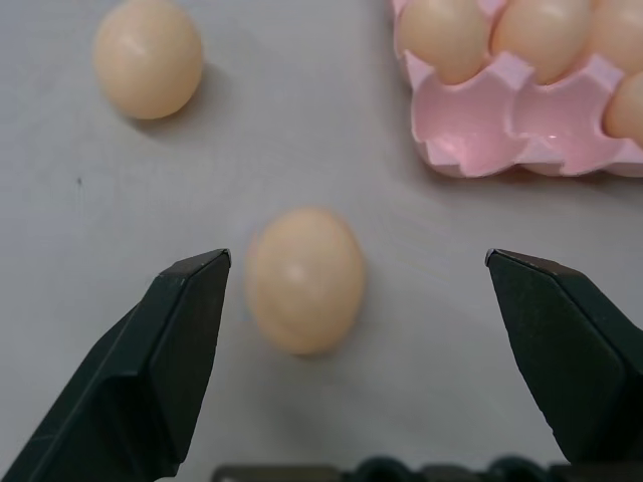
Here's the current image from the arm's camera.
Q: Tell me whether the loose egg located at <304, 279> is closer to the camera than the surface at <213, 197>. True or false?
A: true
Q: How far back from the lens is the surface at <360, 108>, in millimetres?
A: 188
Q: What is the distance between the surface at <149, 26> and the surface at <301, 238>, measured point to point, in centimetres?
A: 9.8
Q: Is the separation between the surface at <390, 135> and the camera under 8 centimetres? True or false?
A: false
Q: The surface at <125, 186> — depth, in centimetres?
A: 15.1
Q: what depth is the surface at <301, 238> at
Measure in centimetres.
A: 12.2
